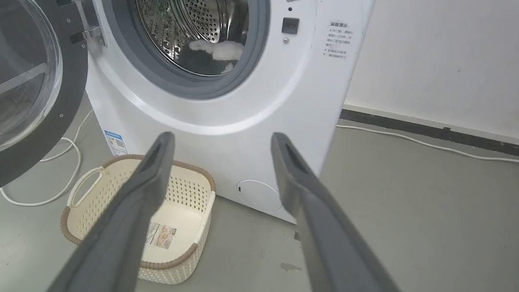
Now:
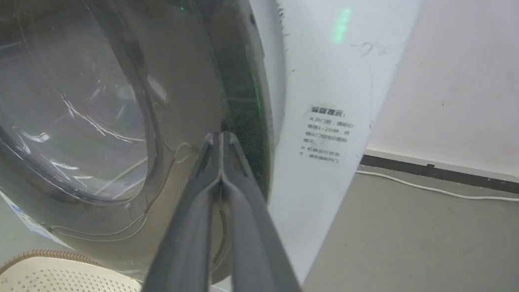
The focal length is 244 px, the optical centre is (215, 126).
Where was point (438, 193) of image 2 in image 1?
[452, 153]
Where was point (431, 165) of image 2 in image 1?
[447, 128]
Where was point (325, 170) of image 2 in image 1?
[337, 64]
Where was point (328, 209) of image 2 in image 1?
[339, 95]
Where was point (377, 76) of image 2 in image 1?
[364, 1]
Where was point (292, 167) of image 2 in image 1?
[318, 65]
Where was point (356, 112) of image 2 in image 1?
[354, 24]
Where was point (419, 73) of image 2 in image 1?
[436, 42]
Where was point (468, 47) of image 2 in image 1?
[481, 19]
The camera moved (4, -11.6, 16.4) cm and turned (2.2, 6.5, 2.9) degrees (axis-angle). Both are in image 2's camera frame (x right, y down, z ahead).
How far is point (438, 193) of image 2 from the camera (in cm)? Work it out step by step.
In image 1: (452, 153)
Lens distortion: too large to triangulate
Depth ≈ 69.2 cm
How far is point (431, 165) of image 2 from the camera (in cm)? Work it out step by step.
In image 1: (447, 128)
Lens distortion: too large to triangulate
Depth ≈ 71.1 cm
